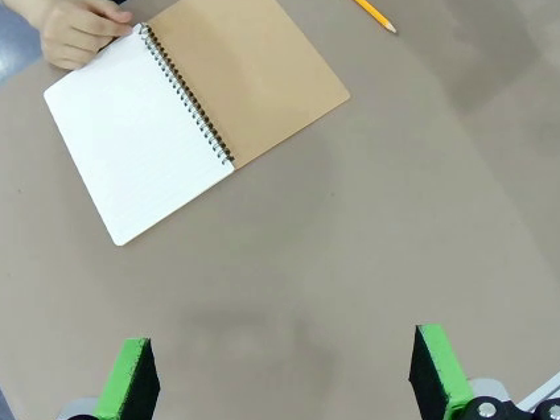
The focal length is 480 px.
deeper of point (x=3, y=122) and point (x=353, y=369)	Point (x=3, y=122)
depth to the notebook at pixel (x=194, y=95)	47.9 centimetres
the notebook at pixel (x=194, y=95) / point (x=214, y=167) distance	8.1 centimetres
